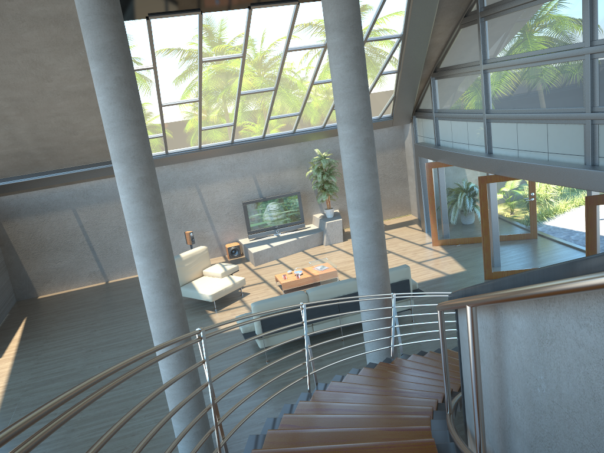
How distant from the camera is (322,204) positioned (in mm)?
14601

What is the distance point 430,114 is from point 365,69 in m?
7.33

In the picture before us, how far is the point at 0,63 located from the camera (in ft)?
25.4

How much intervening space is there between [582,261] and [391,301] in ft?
15.7

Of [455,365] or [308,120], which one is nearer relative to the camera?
[455,365]

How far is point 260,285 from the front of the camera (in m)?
11.4

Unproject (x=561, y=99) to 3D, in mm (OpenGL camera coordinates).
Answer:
(3875, 1900, -7818)

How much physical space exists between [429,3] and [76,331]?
29.4ft

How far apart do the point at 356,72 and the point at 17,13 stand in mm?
4760

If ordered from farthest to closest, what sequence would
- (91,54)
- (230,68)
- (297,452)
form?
(230,68), (91,54), (297,452)

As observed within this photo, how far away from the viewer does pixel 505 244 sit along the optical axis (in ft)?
31.7

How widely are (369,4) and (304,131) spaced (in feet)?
14.6

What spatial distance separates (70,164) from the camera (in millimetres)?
11335

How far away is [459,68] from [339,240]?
527 cm

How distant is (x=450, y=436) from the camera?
2904 millimetres

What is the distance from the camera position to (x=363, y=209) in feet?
18.6

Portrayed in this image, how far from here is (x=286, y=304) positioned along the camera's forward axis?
7.92 m

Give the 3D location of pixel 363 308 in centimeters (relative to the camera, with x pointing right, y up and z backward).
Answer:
(71, -95, -603)

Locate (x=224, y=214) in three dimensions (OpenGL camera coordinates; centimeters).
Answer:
(-206, 30, -1386)

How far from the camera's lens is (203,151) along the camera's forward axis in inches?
481

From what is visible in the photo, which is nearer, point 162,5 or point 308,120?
point 162,5

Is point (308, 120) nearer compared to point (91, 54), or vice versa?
point (91, 54)

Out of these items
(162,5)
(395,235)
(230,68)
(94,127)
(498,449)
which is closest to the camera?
(498,449)
